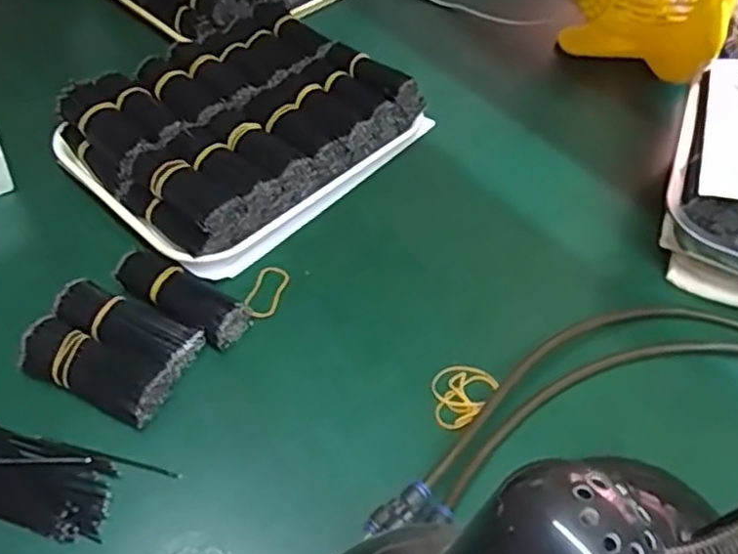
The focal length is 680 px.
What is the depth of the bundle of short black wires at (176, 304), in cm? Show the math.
Edge pixels: (123, 257), (244, 334)
Real size ~ 10.8 cm
Apparent size = sqrt((244 - 123)**2 + (334 - 257)**2) = 143 px
Distance = focal length * real size / apparent size = 680 * 10.8 / 143 = 51.4 cm
